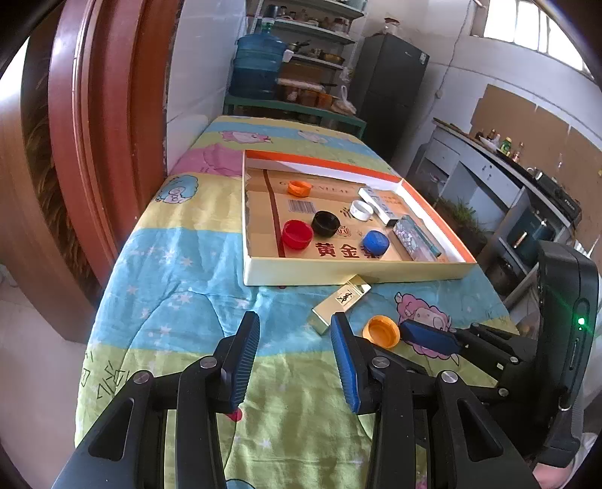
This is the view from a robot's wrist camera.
**Would you say the surface at (311,61) is behind the surface at (359,151), depth-wise, from the camera's view? Write 1 for yes and 0 for no.**
1

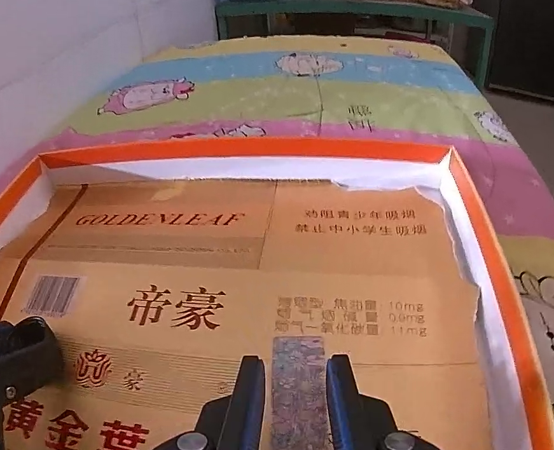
**Would you say the surface at (98,305) is behind the surface at (423,351), depth-wise, from the camera's view? Write 1 for yes and 0 for no.**
1

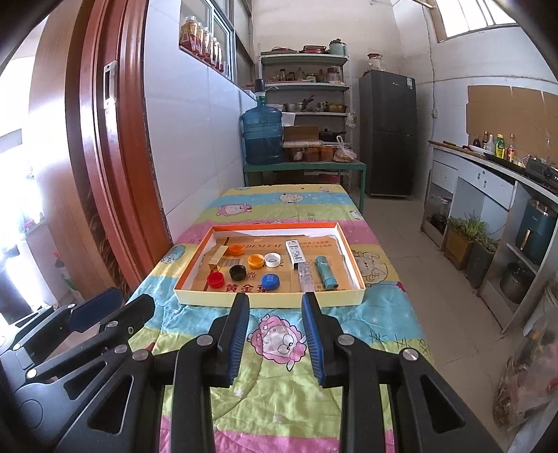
**Would you say the surface at (294,283) is behind the surface at (395,150), depth-wise, from the camera's view? Write 1 for yes and 0 for no.**
0

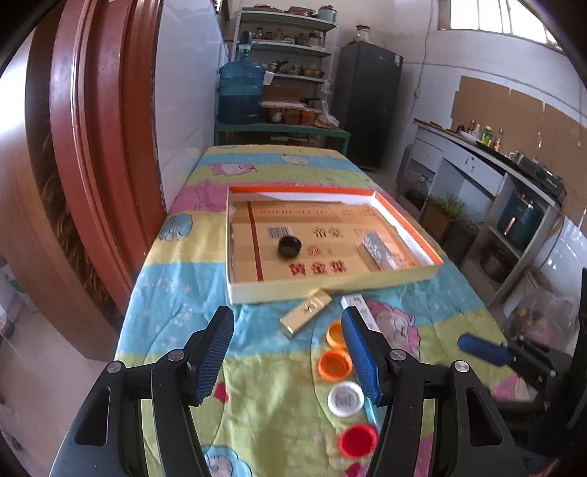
**Would you say the surface at (412,94) is behind the surface at (422,233), depth-wise, from the camera's view? Write 1 for yes and 0 for no.**
1

